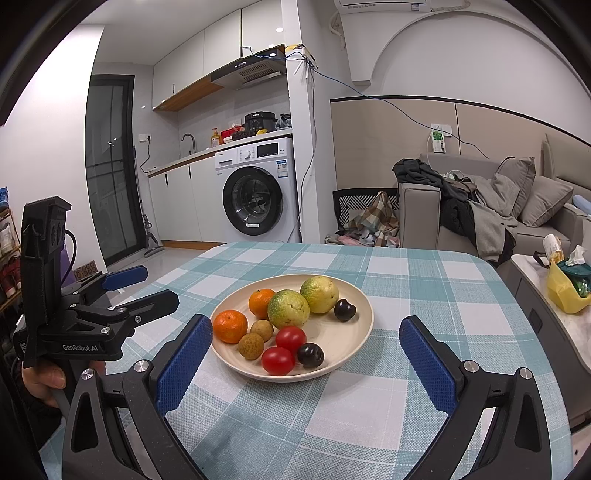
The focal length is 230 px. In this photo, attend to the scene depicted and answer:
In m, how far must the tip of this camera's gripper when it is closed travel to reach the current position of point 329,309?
0.17

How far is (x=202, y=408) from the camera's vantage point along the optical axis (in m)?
0.17

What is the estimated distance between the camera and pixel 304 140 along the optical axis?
1423mm

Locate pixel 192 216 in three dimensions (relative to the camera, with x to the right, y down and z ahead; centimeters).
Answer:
(-111.2, -37.5, 198.7)

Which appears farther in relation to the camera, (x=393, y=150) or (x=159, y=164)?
(x=159, y=164)

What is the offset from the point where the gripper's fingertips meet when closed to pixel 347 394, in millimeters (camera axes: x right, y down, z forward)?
(38, 98, 55)

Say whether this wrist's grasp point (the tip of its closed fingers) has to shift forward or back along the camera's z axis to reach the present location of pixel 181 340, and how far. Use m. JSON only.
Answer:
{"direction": "back", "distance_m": 0.048}

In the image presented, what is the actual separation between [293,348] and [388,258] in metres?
0.32

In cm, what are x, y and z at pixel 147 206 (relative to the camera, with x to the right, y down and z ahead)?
(-188.5, -57.3, 215.3)

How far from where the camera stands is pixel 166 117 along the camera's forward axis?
2.06 m

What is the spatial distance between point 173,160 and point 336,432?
10.041 ft

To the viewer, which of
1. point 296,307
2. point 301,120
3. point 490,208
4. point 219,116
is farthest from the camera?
point 219,116

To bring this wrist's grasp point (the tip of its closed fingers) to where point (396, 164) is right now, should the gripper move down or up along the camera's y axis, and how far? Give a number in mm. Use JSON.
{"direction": "up", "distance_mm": 601}

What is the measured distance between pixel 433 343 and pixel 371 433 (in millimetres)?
127

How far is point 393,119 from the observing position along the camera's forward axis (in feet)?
5.02

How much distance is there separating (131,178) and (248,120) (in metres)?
1.56

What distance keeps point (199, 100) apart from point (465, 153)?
284.9 cm

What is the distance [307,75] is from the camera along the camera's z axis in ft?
4.12

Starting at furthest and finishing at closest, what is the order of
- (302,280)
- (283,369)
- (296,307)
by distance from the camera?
(302,280) > (296,307) > (283,369)

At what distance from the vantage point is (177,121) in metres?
2.22

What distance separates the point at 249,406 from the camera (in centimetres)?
17.7

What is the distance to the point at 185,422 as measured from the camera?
0.488ft

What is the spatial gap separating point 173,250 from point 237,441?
8.410 feet

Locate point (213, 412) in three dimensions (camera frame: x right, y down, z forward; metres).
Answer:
(-0.090, 0.153, 0.166)

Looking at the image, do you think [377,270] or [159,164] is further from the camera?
[159,164]

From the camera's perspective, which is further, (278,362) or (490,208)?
(490,208)

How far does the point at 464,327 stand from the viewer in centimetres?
23.6
